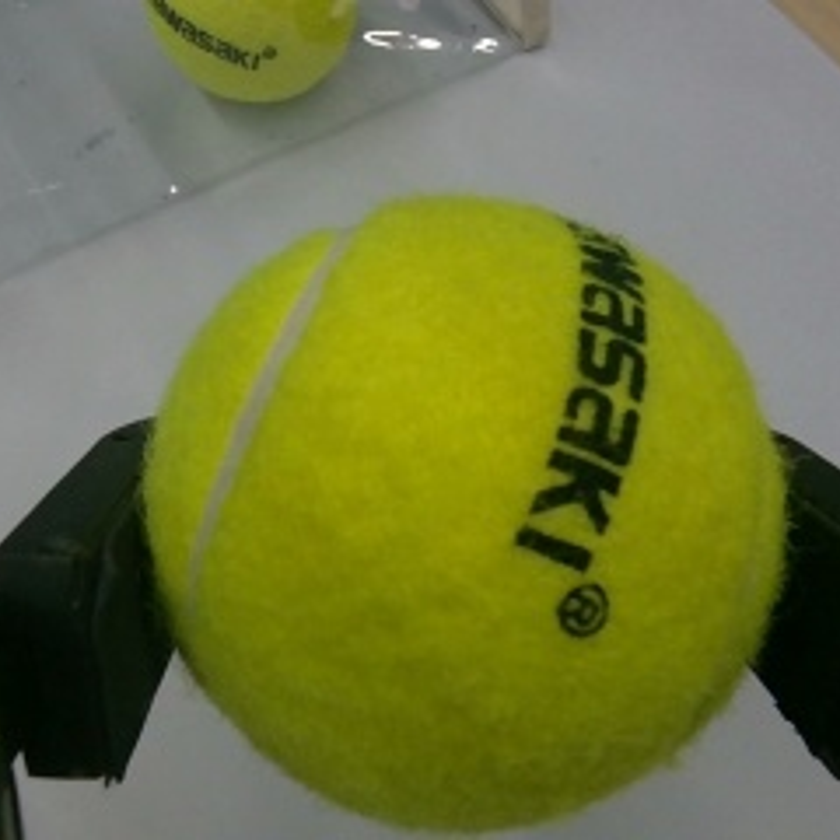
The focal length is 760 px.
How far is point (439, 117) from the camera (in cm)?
26.4
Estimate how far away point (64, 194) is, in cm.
24.5
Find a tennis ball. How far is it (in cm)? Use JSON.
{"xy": [467, 481], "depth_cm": 6.0}
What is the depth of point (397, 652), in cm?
6.1
